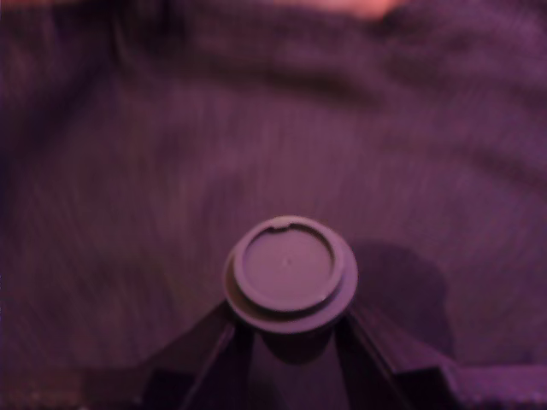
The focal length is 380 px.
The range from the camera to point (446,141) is 27 cm.
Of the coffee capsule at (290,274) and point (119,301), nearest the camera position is the coffee capsule at (290,274).
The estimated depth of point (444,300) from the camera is 20 cm.
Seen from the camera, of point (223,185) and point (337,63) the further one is point (337,63).
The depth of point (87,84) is 24 cm.
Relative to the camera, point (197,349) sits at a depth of 8 cm.
